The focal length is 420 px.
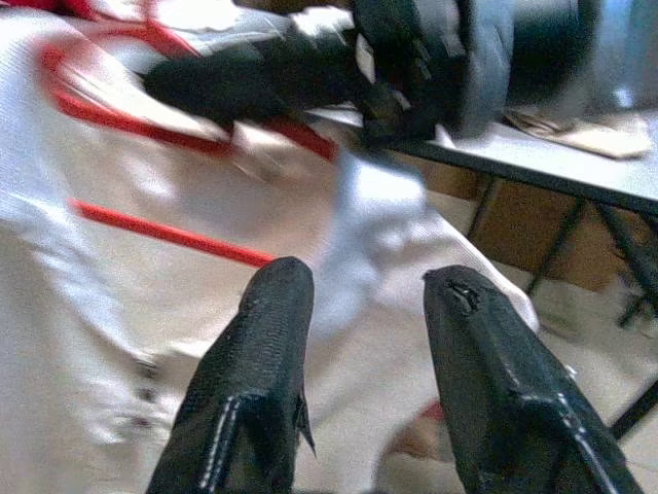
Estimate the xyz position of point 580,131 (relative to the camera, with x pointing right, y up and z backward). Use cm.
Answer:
(34.4, 15.9, -57.3)

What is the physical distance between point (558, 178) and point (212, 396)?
0.53m

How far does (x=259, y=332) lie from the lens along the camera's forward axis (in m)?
0.07

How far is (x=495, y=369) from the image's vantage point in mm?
63

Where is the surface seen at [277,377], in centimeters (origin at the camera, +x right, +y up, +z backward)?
(-0.8, -1.9, -6.2)

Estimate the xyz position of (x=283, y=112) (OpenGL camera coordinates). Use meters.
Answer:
(-0.019, 0.055, -0.172)

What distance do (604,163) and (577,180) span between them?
9.0cm

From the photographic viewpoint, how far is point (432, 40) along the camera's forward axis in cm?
12.8

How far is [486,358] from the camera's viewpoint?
2.59 inches

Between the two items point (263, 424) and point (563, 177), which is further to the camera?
point (563, 177)

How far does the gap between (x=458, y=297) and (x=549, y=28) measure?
0.10 metres

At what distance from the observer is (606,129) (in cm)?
57.5

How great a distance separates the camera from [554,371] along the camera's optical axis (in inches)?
2.49

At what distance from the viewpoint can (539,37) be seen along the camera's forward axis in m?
0.13

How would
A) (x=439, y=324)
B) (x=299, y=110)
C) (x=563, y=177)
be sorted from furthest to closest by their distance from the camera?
(x=563, y=177)
(x=299, y=110)
(x=439, y=324)

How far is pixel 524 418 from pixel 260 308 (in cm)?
4.5

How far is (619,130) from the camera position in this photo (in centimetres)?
57.4

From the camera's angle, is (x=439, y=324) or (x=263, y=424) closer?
(x=263, y=424)

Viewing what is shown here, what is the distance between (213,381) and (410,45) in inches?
4.58

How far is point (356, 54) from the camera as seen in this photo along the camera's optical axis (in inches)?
5.81

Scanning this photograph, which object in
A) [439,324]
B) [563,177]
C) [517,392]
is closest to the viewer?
[517,392]

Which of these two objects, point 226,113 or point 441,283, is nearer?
point 441,283
